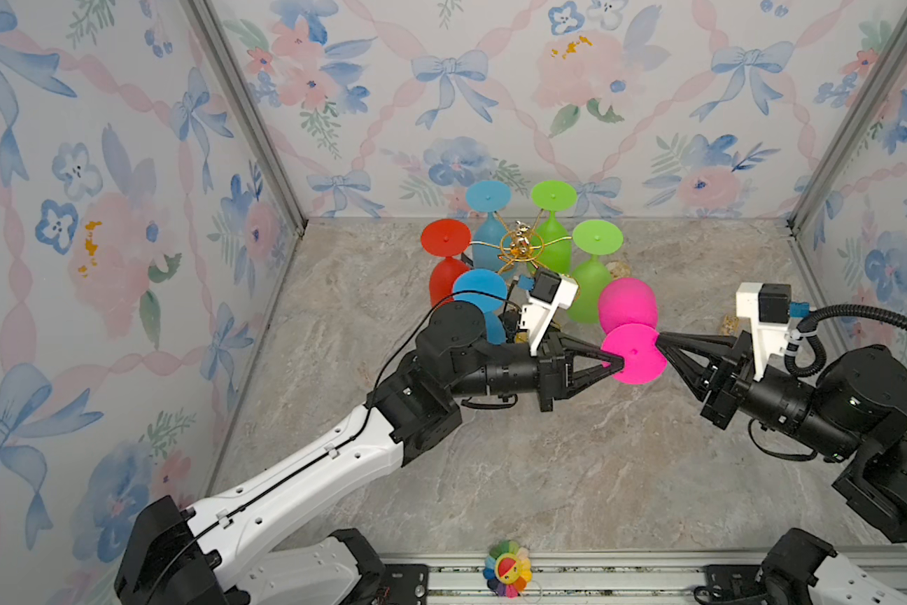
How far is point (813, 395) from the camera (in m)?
0.49
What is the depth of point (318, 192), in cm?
120.8
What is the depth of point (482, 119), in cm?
106.3
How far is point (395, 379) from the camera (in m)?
0.57
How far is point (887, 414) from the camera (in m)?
0.43
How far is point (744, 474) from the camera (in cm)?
87.3
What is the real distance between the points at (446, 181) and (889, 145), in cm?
88.4
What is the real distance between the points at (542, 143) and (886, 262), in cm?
70.1
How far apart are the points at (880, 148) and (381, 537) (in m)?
1.13
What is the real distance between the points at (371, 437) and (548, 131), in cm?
77.0
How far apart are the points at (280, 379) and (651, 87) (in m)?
0.90
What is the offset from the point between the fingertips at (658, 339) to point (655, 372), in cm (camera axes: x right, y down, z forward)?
0.0, 3.9, 1.3
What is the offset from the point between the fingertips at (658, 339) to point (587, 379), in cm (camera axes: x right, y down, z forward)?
-7.8, 4.7, 1.5
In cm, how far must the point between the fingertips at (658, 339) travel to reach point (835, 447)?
19.2
